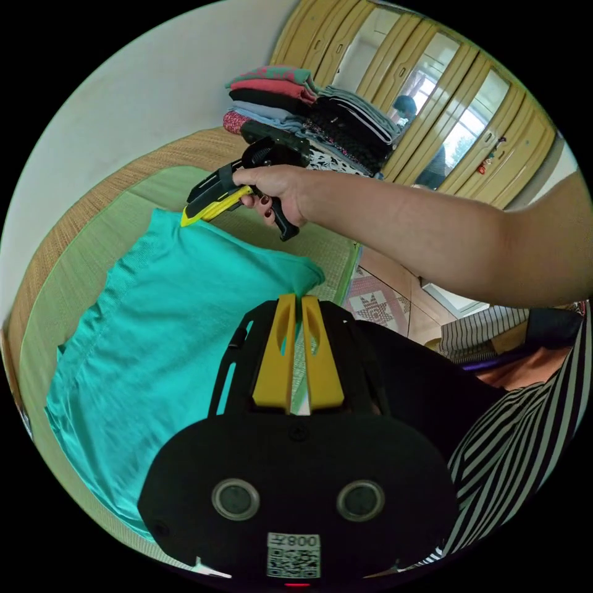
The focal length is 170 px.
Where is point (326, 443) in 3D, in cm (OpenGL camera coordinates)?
(0.9, -4.4, -4.4)

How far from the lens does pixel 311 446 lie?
0.142 feet

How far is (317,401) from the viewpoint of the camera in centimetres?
6.3

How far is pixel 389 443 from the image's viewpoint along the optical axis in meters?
0.043

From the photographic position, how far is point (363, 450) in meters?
0.042

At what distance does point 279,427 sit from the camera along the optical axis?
0.049 m

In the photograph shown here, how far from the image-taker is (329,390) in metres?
0.067

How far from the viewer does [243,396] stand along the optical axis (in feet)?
0.206

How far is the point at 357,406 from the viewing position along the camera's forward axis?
0.195 feet

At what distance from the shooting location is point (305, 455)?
0.041 m
